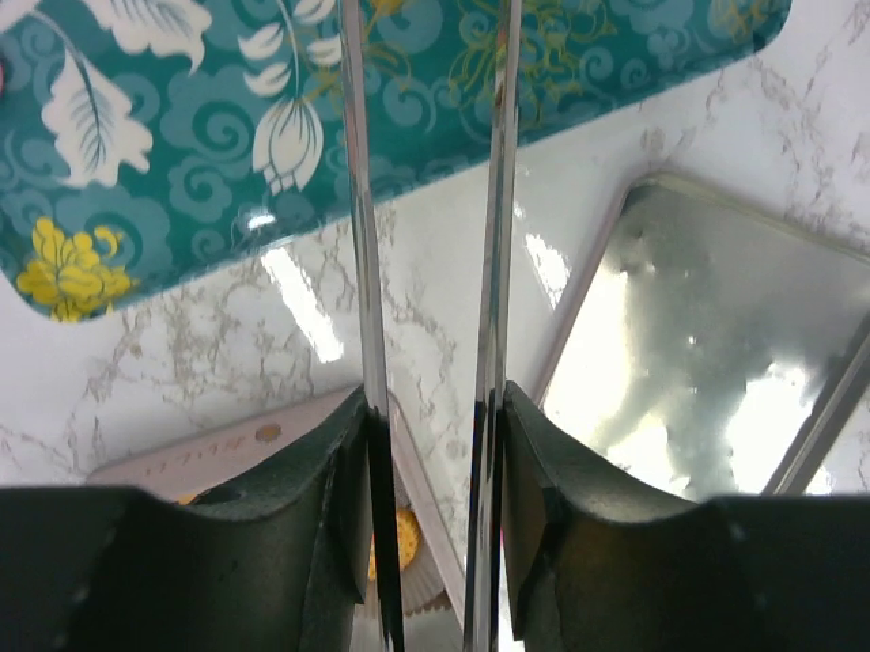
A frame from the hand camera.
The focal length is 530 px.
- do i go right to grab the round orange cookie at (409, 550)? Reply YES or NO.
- NO
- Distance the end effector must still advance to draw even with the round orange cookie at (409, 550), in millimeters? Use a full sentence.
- The remaining forward travel before the fingers are even with the round orange cookie at (409, 550) is 15 mm.
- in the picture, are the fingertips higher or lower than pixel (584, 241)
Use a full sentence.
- In the picture, the fingertips appear lower than pixel (584, 241).
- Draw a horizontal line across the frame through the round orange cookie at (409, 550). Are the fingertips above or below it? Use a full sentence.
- In the frame, the fingertips are above the round orange cookie at (409, 550).
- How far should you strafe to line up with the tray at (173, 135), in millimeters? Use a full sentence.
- Compared with the fingertips, the tray at (173, 135) sits off to the side by 120 mm to the left.
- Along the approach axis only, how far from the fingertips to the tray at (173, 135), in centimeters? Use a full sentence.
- The fingertips would draw even with the tray at (173, 135) after a forward move of 13.9 cm.
